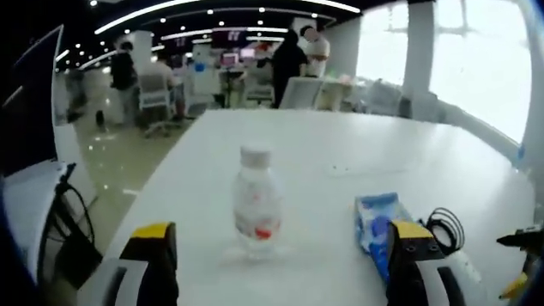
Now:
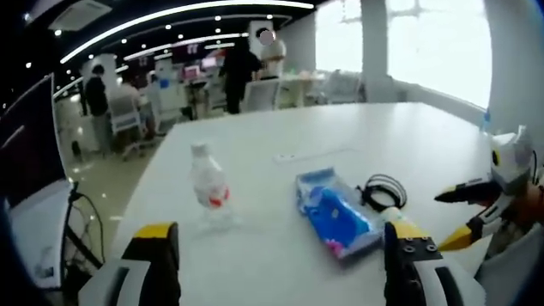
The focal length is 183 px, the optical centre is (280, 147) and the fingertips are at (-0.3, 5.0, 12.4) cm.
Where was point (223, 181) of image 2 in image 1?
[278, 209]
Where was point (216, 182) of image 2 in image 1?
[269, 208]
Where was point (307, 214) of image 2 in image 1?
[371, 253]
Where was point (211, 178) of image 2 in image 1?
[258, 195]
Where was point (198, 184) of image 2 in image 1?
[241, 207]
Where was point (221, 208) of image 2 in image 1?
[270, 239]
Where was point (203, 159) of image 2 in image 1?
[258, 172]
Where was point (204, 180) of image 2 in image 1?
[247, 197]
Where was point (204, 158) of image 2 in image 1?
[259, 171]
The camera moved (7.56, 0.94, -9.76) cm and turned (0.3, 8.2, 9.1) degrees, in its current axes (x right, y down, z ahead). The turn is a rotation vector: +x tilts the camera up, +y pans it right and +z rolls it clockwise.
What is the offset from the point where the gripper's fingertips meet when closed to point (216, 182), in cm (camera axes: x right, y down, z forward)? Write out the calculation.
Match in image 1: (269, 208)
Lens distortion: too large to triangulate
Depth by eye ≈ 27.0 cm
Right of the camera ≈ -10.0 cm
Down from the camera ≈ 5.5 cm
Offset = (right, down, depth) − fingertips = (-10.0, 5.5, 27.0) − (-0.3, 5.0, 12.4) = (-9.7, 0.5, 14.6) cm
Between the fingers? no
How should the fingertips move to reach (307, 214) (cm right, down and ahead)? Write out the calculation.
Match in image 1: (371, 253)
Lens distortion: too large to triangulate
Depth by eye ≈ 31.3 cm
Right of the camera ≈ 5.0 cm
Down from the camera ≈ 12.2 cm
Offset = (right, down, depth) − fingertips = (5.0, 12.2, 31.3) − (-0.3, 5.0, 12.4) = (5.3, 7.2, 18.9) cm
Between the fingers? no
